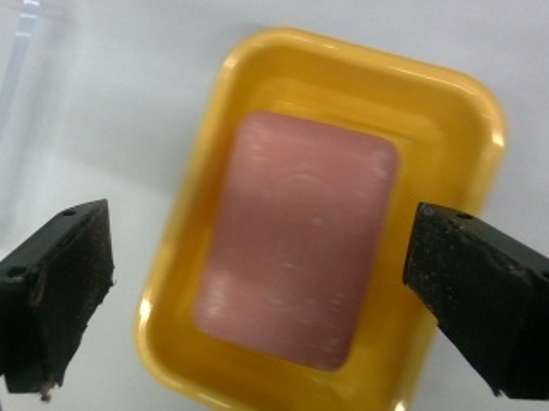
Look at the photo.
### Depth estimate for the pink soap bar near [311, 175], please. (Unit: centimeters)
11.5

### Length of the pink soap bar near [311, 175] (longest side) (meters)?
0.073

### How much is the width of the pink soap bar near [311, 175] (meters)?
0.049

